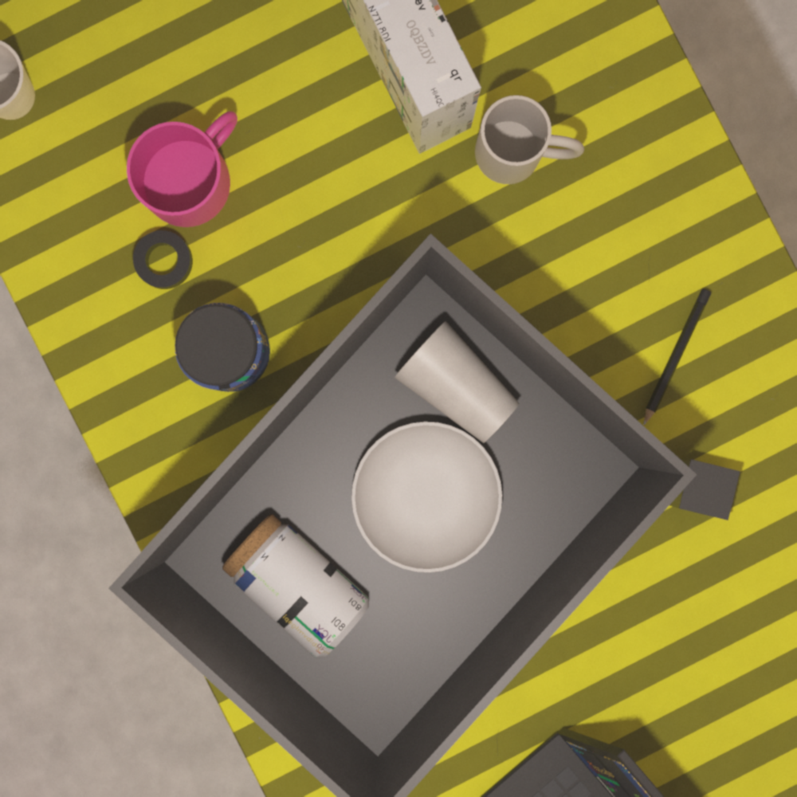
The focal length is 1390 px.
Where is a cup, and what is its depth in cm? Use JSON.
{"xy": [458, 383], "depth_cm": 130.8}
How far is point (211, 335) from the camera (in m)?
1.270
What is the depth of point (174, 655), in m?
2.046
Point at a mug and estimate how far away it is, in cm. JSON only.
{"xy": [182, 170], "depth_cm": 138.0}
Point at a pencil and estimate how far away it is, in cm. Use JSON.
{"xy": [677, 354], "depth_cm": 137.1}
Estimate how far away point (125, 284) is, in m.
1.381
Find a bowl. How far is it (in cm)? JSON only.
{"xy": [426, 496], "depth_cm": 137.1}
